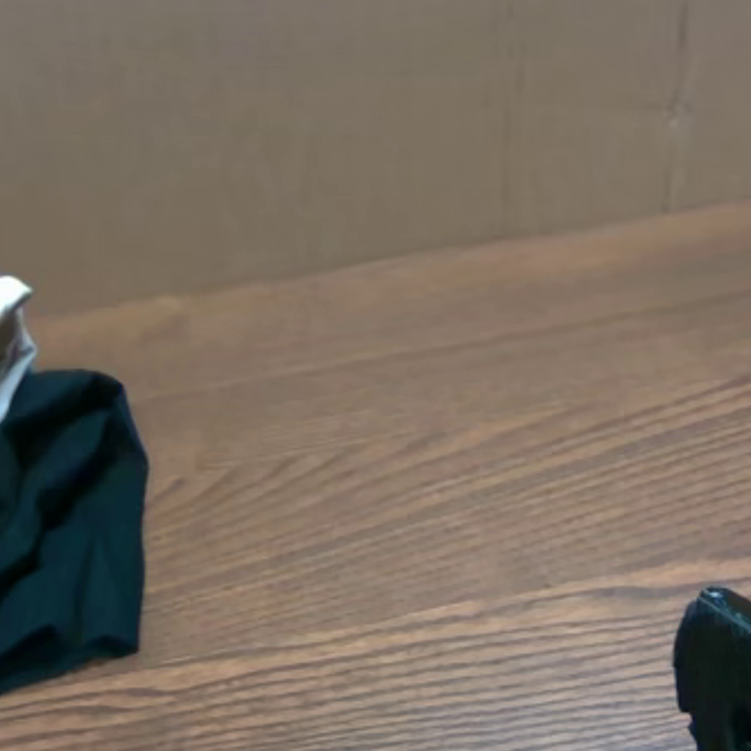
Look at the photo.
- The black garment @ (46, 541) — how far ahead of the fingertips along the approach axis, in inches?
- 7.5 inches.
- Could you tell me how far to the left or right the black garment @ (46, 541) is from the fingers, in inches?
- Left: 5.2 inches.
